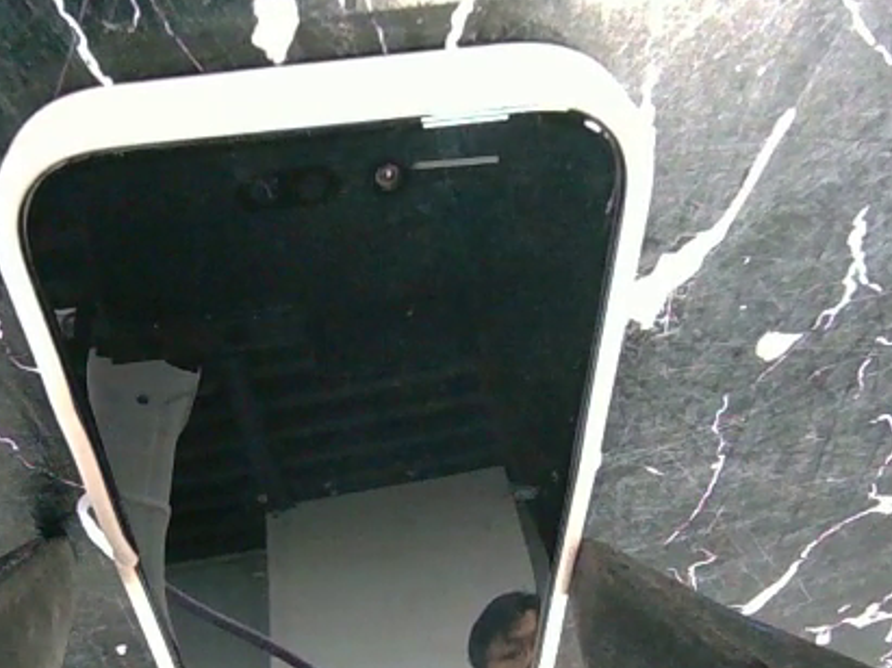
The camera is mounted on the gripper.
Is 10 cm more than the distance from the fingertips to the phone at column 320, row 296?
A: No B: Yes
B
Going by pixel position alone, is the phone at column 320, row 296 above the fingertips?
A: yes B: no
A
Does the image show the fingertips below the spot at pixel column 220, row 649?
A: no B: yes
A
